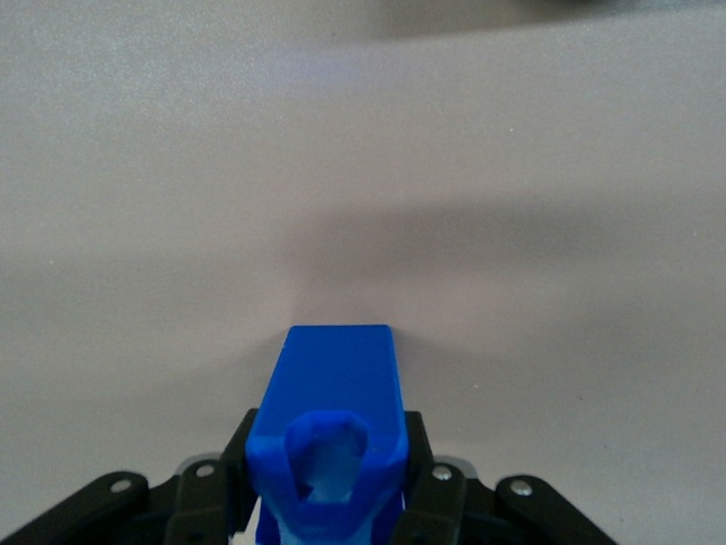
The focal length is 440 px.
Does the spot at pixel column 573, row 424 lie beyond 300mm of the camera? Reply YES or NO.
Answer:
NO.
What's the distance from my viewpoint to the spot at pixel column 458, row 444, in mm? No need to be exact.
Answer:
212
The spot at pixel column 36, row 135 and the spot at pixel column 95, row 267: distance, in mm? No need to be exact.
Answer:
54
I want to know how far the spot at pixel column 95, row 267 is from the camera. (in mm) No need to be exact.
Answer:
181
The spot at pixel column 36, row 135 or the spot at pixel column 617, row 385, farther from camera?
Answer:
spot at pixel column 617, row 385
